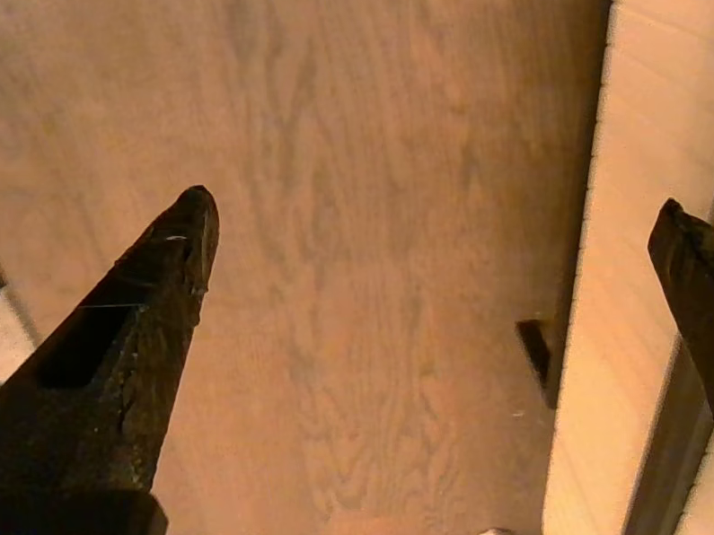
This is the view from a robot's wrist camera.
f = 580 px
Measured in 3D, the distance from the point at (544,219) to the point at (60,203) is 38.3 centimetres.
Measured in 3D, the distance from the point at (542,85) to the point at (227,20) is 22.5 centimetres.
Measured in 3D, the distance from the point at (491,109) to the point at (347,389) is 30.3 centimetres.
